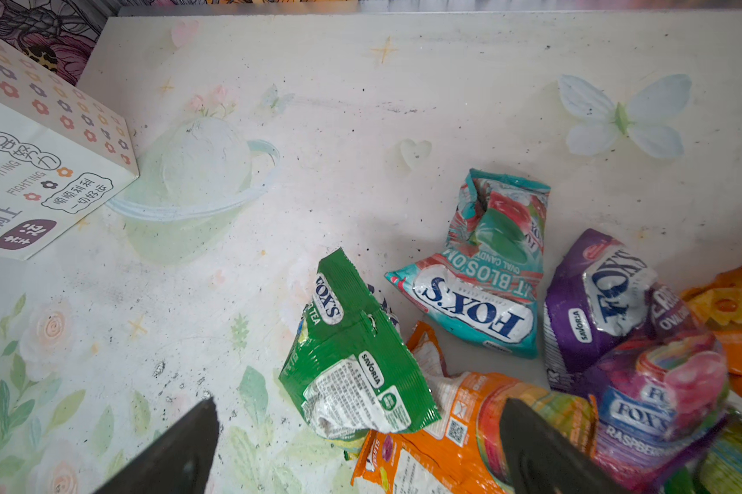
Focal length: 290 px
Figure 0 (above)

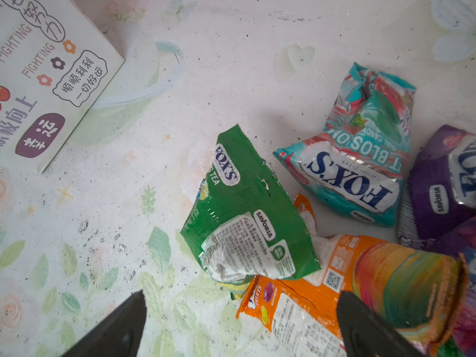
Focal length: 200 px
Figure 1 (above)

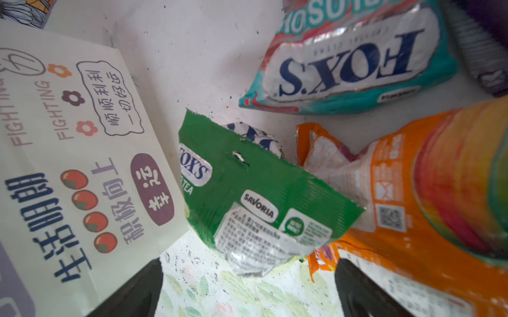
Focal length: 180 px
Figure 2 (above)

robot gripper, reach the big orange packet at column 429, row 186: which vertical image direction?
up
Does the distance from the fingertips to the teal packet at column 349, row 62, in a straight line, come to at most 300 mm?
yes
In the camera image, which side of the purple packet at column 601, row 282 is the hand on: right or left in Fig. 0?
left
